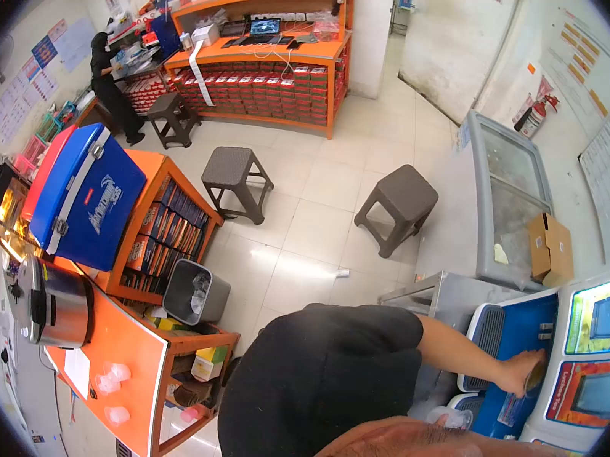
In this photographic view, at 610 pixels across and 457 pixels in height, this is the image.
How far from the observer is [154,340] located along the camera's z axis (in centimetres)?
61.6

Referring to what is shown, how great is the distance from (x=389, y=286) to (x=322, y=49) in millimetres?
1641

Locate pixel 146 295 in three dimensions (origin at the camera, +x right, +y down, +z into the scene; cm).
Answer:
(-87.5, 37.3, 103.2)

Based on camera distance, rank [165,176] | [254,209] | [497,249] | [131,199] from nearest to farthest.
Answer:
1. [497,249]
2. [131,199]
3. [165,176]
4. [254,209]

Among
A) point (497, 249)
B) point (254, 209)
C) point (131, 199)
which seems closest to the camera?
point (497, 249)

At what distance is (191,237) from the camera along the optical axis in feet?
4.566

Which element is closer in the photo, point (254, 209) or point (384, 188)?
point (384, 188)

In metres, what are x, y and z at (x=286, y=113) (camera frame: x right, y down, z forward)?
(-0.156, -0.942, 1.745)

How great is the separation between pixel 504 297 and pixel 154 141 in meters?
3.036

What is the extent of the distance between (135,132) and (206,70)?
137.6cm

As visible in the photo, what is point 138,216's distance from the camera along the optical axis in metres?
0.865

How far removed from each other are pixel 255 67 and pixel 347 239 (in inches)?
60.53

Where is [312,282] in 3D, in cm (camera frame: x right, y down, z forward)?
(4.9, 36.0, 152.1)

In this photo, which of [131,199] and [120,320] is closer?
[120,320]

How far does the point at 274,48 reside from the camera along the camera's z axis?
124.0cm

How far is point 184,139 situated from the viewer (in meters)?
1.991

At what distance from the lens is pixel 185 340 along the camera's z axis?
2.387 ft

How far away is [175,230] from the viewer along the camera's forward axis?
3.878 feet

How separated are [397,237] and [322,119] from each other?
43.19 inches

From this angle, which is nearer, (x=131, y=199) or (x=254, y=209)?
(x=131, y=199)

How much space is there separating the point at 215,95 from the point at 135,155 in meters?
1.286

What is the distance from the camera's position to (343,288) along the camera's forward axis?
1.478 m

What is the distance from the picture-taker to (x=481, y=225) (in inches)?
27.79
